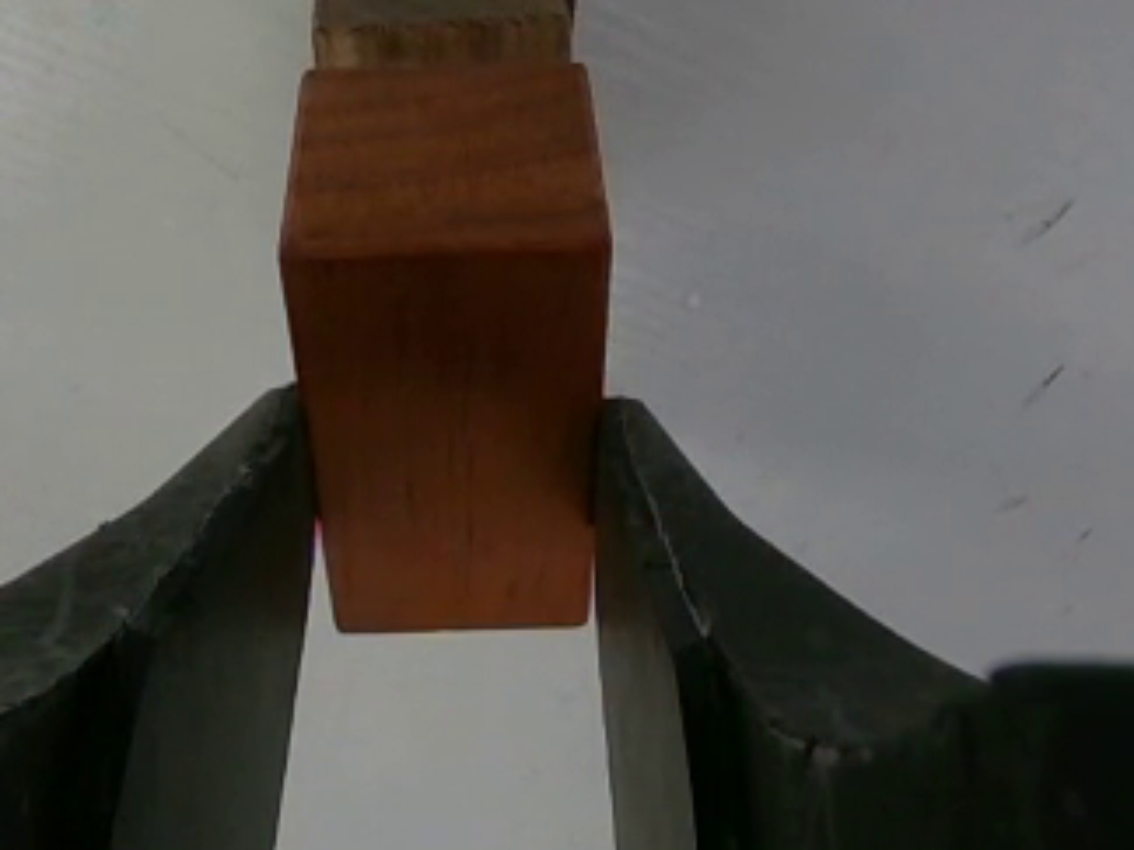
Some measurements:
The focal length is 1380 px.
Q1. I'm curious how wide the block at pixel 449,204 is. Use cm.
A1. 2.9 centimeters.

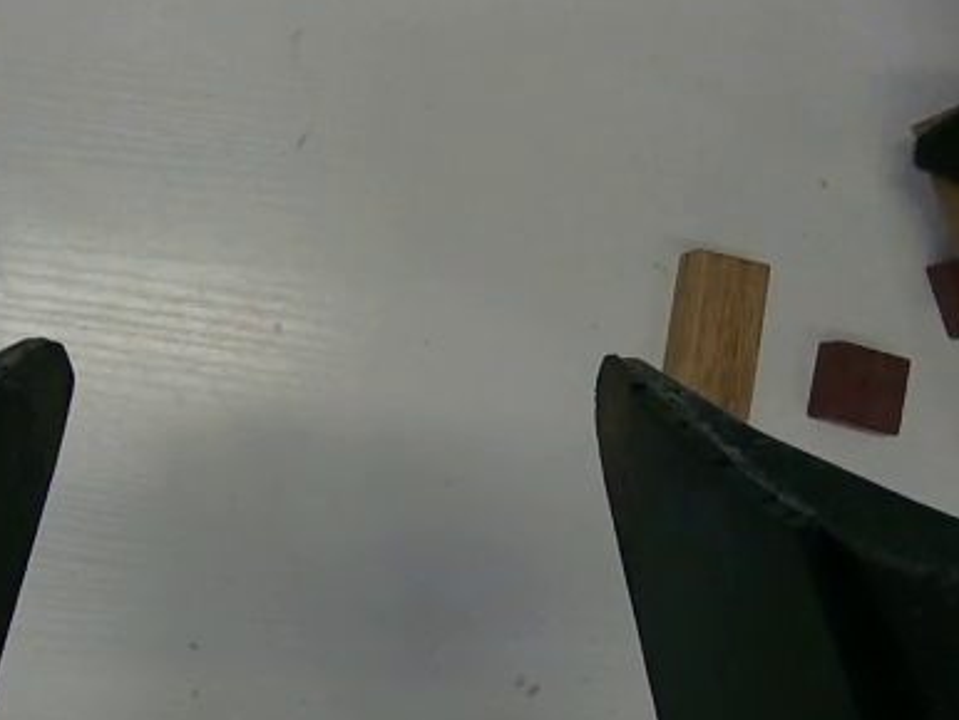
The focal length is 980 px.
Q2. I'm curious how wide the dark block at pixel 858,383 is. Use cm.
A2. 3.3 centimeters.

